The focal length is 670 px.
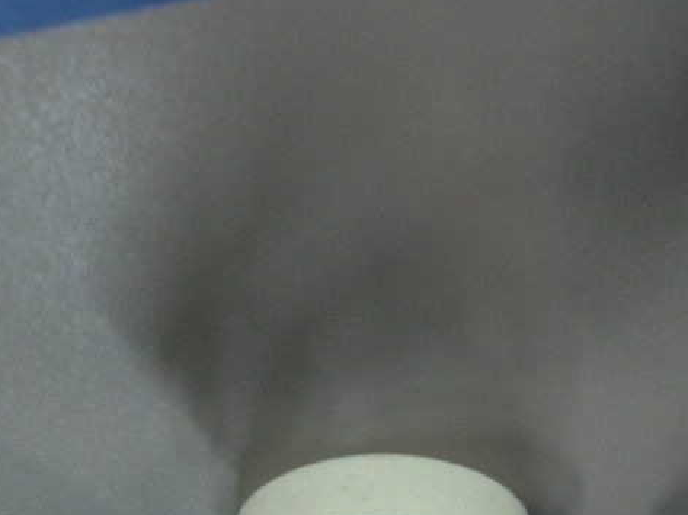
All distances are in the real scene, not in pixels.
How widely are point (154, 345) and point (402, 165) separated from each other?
6.0 centimetres

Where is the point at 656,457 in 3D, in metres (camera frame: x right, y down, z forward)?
(0.068, 0.044, 0.146)

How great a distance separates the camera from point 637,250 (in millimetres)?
114

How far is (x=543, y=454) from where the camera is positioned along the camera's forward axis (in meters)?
0.146

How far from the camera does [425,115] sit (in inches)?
3.94

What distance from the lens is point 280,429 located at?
14.3cm

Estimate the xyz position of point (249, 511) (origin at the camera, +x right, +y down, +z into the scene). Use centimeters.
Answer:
(-2.0, 5.4, 14.5)

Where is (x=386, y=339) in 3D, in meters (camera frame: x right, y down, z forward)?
(0.008, 0.015, 0.127)

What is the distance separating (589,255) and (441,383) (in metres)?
0.039

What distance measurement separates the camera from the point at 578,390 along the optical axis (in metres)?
0.134

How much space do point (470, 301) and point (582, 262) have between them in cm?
2.1

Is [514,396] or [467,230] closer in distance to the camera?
[467,230]

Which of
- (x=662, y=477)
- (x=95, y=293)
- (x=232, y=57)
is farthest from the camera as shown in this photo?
(x=662, y=477)

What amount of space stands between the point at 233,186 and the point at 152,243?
0.019 meters

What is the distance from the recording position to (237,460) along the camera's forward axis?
0.488ft

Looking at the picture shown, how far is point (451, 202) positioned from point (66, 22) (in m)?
0.062

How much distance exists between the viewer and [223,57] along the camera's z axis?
9.5 cm

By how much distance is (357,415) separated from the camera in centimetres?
13.9

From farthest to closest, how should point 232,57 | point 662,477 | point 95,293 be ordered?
point 662,477
point 95,293
point 232,57

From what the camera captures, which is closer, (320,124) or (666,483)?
(320,124)

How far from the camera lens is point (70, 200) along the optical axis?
11.1 cm
